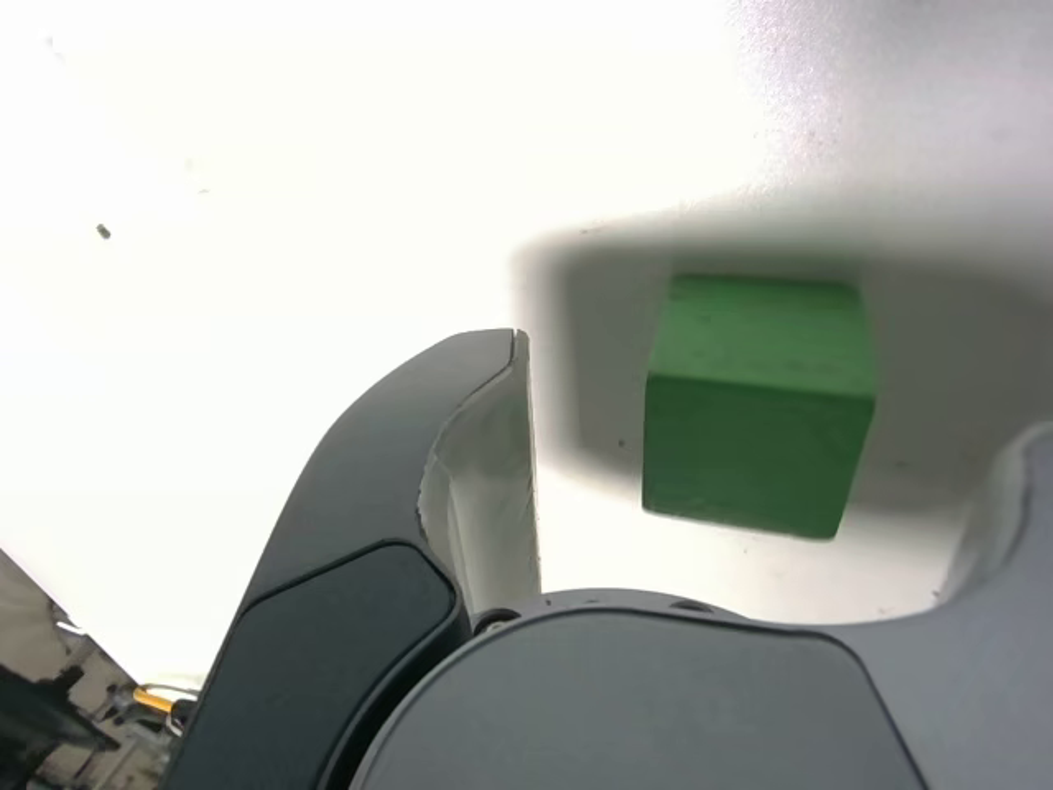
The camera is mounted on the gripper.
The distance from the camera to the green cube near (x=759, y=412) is 11.9 centimeters.
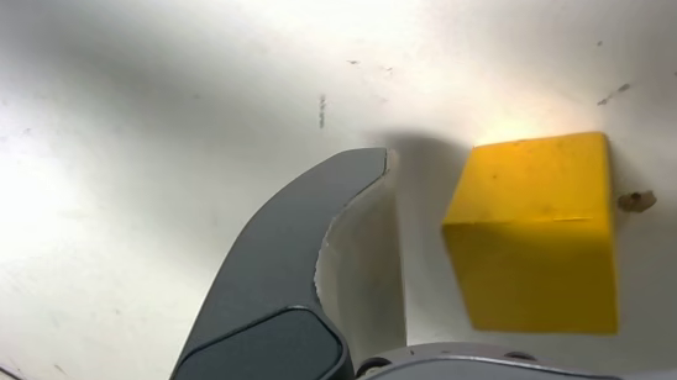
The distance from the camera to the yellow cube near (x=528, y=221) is 11.4 centimeters.
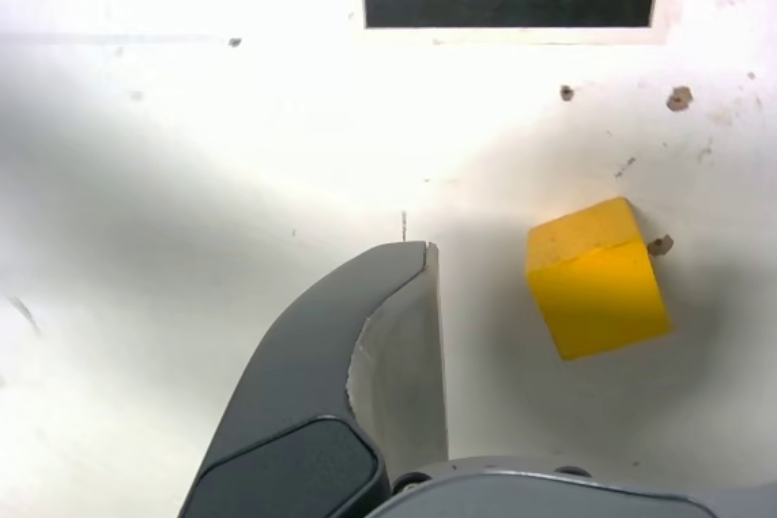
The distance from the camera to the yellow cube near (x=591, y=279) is 18.4 centimeters.
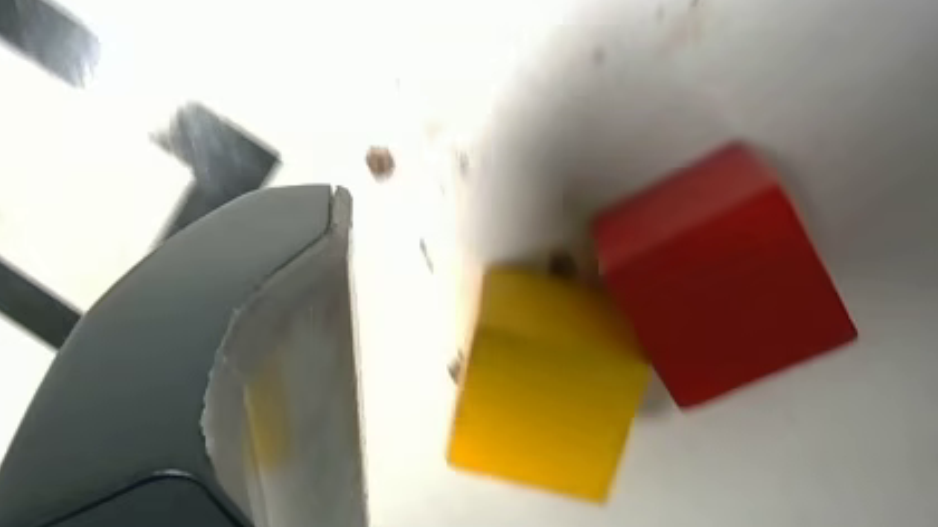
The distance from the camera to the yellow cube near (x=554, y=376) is 20.4 centimeters.
